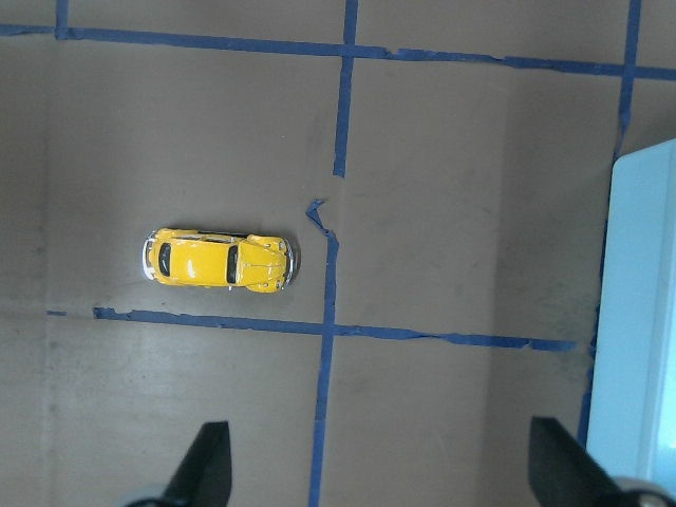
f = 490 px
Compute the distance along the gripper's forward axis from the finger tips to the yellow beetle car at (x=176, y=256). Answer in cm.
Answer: 23 centimetres
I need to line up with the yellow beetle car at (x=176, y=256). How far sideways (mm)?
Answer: 143 millimetres left
